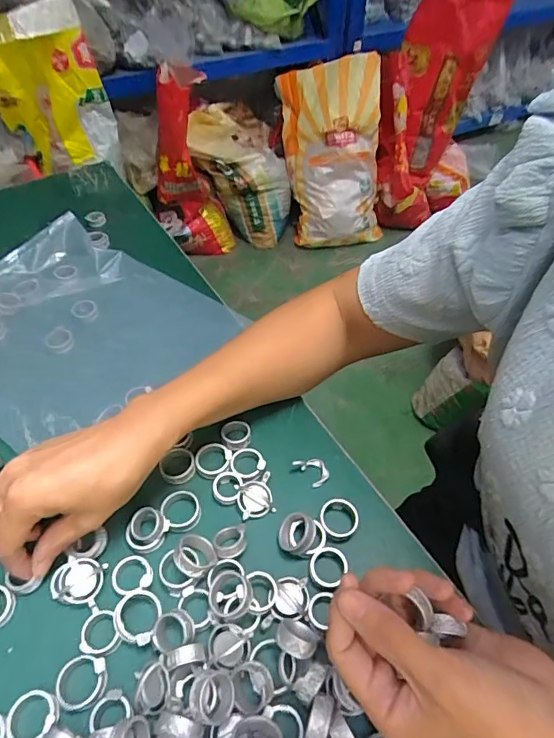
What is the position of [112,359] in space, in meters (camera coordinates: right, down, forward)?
(-0.147, -0.008, 0.413)

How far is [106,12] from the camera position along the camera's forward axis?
168.0 centimetres

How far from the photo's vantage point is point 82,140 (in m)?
1.438

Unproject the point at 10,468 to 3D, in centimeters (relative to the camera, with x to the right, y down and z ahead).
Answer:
(-16.0, 6.0, 27.8)

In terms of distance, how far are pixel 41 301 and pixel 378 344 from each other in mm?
341

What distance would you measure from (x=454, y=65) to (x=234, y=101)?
2.720ft

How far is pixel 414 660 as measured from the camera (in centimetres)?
20.5

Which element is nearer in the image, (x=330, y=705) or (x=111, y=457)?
(x=330, y=705)

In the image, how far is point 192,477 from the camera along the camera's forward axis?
0.354m

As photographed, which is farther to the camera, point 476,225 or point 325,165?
point 325,165

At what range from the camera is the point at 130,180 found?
5.393 feet

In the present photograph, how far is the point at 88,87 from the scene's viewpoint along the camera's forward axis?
1.339m

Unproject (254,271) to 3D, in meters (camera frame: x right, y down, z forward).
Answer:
(-0.085, -0.364, 1.722)

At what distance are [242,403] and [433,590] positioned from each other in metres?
0.182

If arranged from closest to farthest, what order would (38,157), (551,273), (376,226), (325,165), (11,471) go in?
(551,273) < (11,471) < (38,157) < (325,165) < (376,226)

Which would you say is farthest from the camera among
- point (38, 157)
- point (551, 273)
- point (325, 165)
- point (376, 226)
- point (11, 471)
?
point (376, 226)

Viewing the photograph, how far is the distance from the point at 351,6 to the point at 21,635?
2.065 meters

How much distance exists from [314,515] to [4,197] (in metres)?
0.604

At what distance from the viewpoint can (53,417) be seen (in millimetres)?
387

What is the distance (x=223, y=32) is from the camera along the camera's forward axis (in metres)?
1.669

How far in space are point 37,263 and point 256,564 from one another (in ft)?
1.352

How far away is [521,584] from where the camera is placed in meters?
0.280

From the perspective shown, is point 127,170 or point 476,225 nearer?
point 476,225
